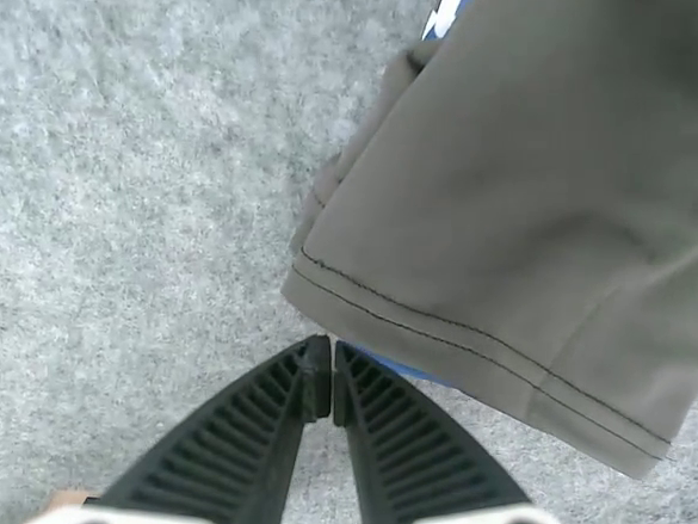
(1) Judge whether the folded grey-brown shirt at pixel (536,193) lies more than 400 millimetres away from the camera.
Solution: Nope.
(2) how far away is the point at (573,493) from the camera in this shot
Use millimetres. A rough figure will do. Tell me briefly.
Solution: Roughly 280 millimetres.
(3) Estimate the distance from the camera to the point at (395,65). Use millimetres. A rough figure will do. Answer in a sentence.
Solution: It's 170 millimetres away.
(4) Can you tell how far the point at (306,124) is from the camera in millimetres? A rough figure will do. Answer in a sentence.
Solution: I'd estimate 216 millimetres.
